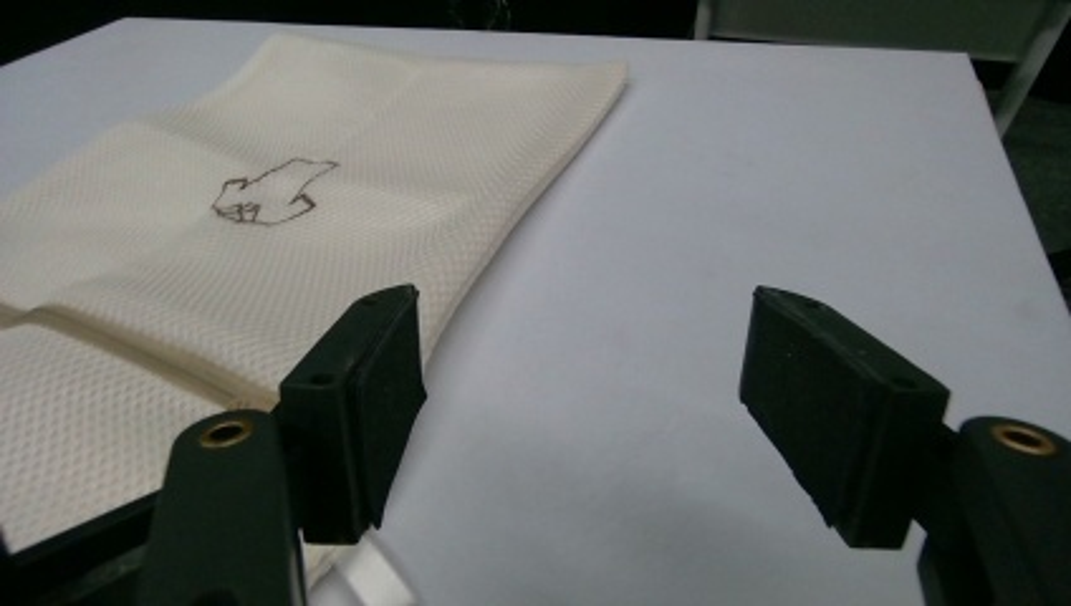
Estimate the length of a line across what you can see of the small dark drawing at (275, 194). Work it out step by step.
Physical size ≈ 5.3 cm
Edge pixels: (215, 214), (313, 182)
Size in the image = √((313 - 215)² + (214 - 182)²) = 103 px
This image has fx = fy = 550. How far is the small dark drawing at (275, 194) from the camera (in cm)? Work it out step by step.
Distance from the camera = focal length · physical size / size in the image = 550 · 5.3 / 103 = 28.3 cm
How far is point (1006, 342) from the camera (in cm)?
20.1
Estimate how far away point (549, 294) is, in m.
0.235
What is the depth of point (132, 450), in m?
0.188
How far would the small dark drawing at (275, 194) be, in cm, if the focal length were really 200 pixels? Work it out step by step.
Distance from the camera = focal length · physical size / size in the image = 200 · 5.3 / 103 = 10.3 cm
